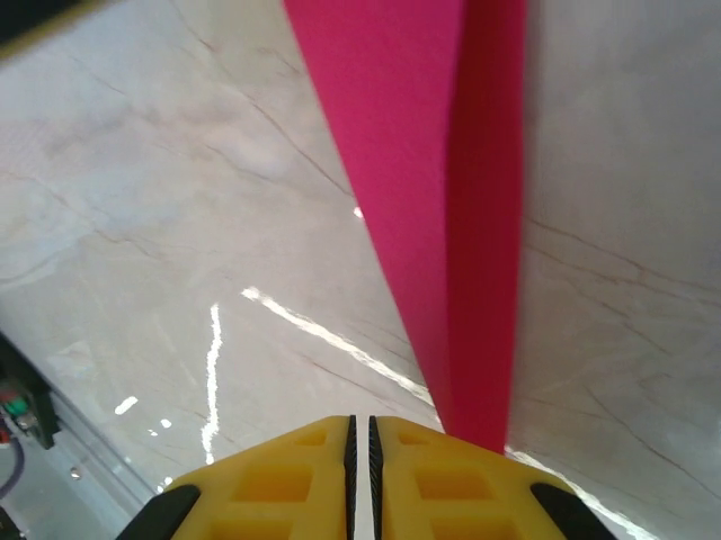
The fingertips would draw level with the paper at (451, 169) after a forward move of 0.006 meters.
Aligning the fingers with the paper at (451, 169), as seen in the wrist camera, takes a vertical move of 0.055 meters up.
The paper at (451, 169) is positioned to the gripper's right.
